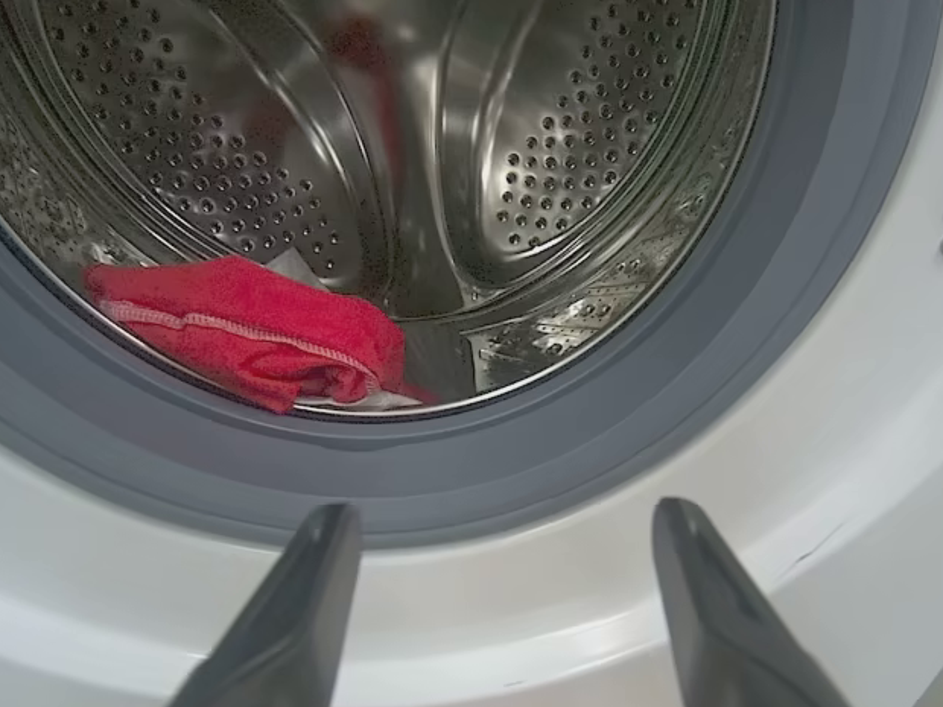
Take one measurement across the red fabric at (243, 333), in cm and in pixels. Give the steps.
Actual span: about 5.3 cm
Endpoints: (225, 388), (265, 268)
Span in pixels = sqrt((265 - 225)^2 + (388 - 268)^2) = 126 px
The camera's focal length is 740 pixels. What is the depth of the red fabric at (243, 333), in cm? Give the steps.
Depth = focal length * actual span / span in pixels = 740 * 5.3 / 126 = 31.1 cm
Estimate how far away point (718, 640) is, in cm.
8.0
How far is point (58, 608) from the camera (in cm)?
28.5
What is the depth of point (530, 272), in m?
0.565
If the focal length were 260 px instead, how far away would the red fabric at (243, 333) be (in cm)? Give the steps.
Depth = focal length * actual span / span in pixels = 260 * 5.3 / 126 = 10.9 cm
